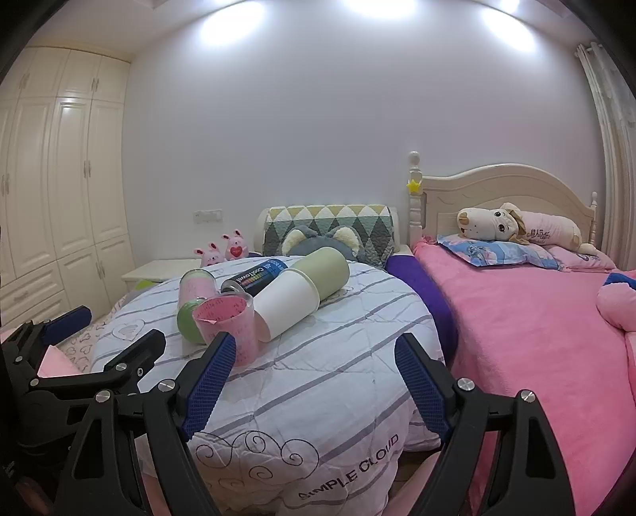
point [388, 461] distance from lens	0.173 metres
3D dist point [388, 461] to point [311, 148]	1.387 metres
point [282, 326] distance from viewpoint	0.287 metres
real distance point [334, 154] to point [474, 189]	0.828 metres
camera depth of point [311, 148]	1.249 metres
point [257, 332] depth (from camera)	0.283 metres
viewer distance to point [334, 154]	1.240 metres
